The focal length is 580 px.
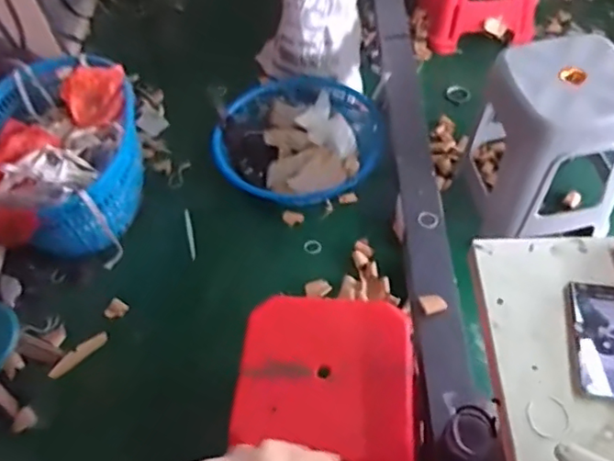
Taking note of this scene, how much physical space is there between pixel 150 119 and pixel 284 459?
6.434ft

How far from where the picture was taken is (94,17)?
242.8 cm

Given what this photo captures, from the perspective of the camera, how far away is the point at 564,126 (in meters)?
1.35

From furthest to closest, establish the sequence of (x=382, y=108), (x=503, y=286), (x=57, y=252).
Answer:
1. (x=382, y=108)
2. (x=57, y=252)
3. (x=503, y=286)

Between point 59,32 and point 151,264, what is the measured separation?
108.6 cm

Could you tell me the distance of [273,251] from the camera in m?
1.70

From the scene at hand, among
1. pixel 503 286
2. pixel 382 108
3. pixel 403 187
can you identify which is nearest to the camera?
pixel 503 286

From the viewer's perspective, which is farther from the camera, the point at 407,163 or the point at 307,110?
the point at 307,110

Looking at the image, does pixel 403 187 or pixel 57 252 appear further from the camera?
pixel 57 252

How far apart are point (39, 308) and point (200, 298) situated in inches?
19.76

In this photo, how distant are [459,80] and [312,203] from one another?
2.683 feet

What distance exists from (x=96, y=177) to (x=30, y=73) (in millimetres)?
544

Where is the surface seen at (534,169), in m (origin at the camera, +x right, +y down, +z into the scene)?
(0.565, -0.151, 1.425)

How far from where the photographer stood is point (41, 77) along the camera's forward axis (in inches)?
74.56

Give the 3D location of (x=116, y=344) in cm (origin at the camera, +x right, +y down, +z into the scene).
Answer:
(-52.4, 31.4, 158.4)

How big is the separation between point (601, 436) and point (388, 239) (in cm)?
106.8

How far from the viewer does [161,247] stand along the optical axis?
169.9 cm

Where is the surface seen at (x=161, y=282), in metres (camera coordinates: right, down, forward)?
(-0.417, 0.149, 1.653)

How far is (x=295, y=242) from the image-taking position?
1718 millimetres

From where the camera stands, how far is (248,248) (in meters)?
1.70

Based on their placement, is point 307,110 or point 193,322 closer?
point 193,322

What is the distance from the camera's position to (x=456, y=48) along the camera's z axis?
85.03 inches

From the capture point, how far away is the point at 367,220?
1.73 meters
